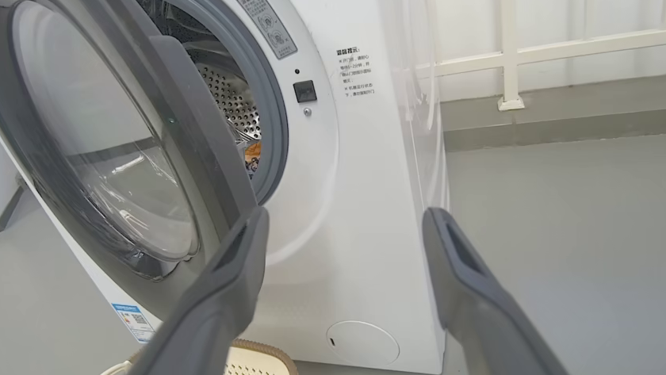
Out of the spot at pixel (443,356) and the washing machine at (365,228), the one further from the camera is the spot at pixel (443,356).
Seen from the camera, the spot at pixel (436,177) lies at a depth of 584 mm.
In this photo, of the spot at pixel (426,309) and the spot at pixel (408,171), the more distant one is the spot at pixel (426,309).
